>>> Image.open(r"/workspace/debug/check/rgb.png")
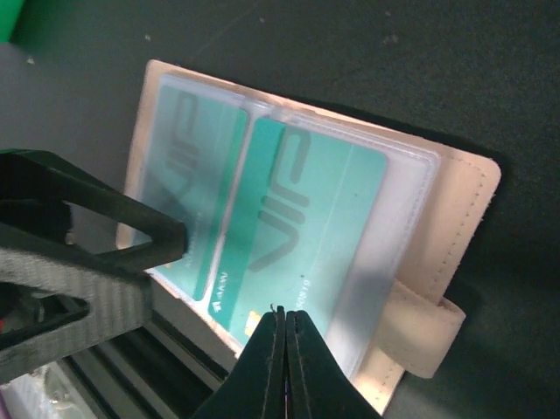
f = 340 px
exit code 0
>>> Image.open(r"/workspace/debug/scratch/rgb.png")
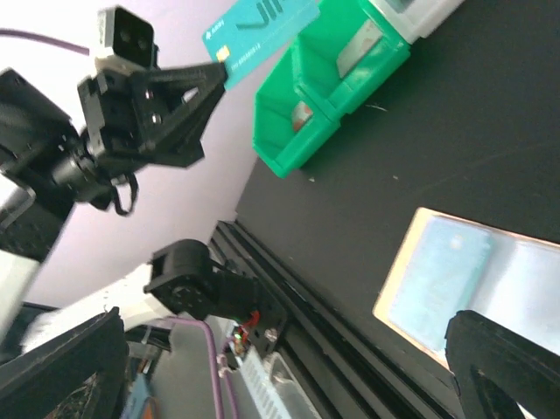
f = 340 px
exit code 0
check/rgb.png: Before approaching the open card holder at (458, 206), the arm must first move 5 cm to the right and 3 cm up.
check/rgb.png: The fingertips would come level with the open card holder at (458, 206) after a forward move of 1 cm.
